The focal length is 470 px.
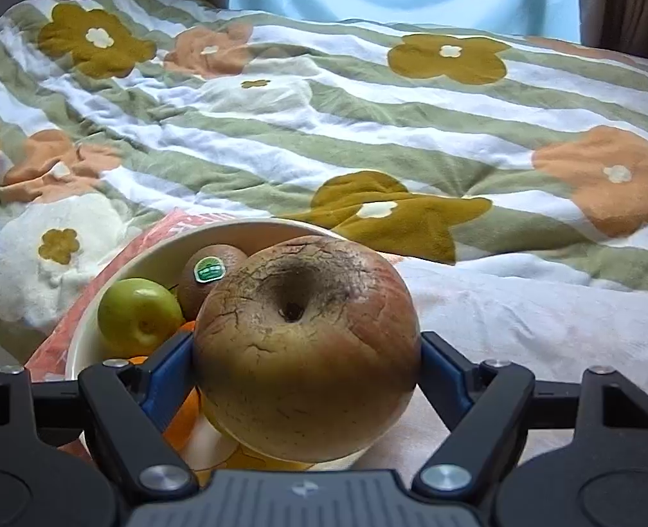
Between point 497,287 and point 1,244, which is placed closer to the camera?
point 497,287

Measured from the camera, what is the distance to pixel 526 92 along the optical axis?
842 mm

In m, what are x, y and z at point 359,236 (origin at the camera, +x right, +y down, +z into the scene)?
(0.046, -0.034, 0.612)

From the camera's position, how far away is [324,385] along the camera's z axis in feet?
0.36

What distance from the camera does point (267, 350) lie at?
11.2 cm

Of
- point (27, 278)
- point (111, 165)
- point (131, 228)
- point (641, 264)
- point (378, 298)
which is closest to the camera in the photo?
point (378, 298)

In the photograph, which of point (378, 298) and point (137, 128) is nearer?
point (378, 298)

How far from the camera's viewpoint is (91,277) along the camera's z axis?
1.982 feet

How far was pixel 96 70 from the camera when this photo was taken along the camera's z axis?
3.189ft

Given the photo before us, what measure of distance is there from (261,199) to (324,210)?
10.9cm

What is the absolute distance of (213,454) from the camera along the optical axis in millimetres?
241

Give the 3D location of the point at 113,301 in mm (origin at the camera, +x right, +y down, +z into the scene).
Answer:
(-122, 24, 261)

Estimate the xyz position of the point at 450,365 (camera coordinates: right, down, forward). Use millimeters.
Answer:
(30, 24, 109)

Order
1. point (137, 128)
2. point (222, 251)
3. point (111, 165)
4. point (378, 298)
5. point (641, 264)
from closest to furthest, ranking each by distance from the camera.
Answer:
point (378, 298), point (222, 251), point (641, 264), point (111, 165), point (137, 128)

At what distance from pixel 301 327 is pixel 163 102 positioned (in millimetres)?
972

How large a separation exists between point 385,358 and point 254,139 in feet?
2.47

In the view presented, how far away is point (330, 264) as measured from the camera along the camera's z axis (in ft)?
0.42

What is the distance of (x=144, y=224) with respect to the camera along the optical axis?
69.2 centimetres

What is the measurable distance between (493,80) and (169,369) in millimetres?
936

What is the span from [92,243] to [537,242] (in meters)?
0.63

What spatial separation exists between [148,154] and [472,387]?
0.85m

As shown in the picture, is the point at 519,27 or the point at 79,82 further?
the point at 519,27

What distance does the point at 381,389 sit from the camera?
0.11 metres
